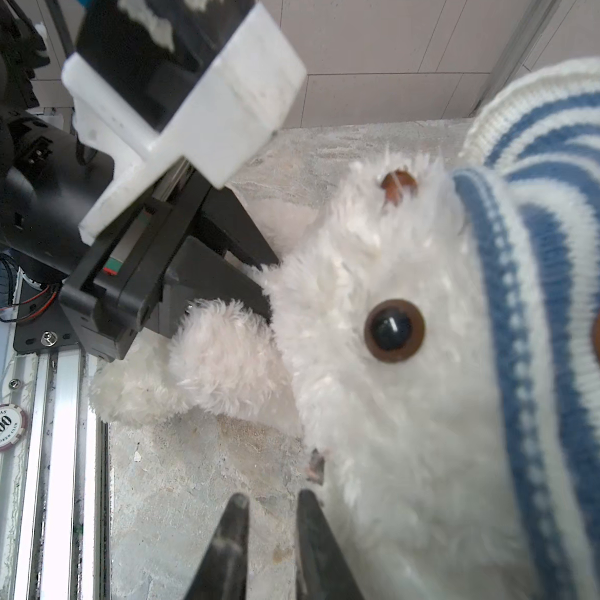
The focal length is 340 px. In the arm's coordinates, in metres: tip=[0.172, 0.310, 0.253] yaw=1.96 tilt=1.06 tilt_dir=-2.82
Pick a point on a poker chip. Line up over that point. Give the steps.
Poker chip: at (1, 427)
Spot straight below the gripper: (230, 549)
Gap right in the picture ~ -0.214 m
Gap up in the picture ~ 0.090 m
Picture right, in the arm's axes = (cos(yaw), sin(yaw)) = (cos(1.96), sin(1.96)) = (-0.379, 0.925)
Picture up, in the arm's axes = (-sin(yaw), cos(yaw)) = (-0.925, -0.379)
Move = gap right * picture right + gap up * picture up = -0.214 * (-0.379, 0.925) + 0.090 * (-0.925, -0.379) = (-0.002, -0.232) m
Target = tip + move = (0.172, 0.310) + (-0.002, -0.232) = (0.170, 0.078) m
Length of the move = sqrt((-0.002)**2 + (-0.232)**2) = 0.232 m
Already lined up (within 0.02 m)? 0.232 >= 0.02, so no
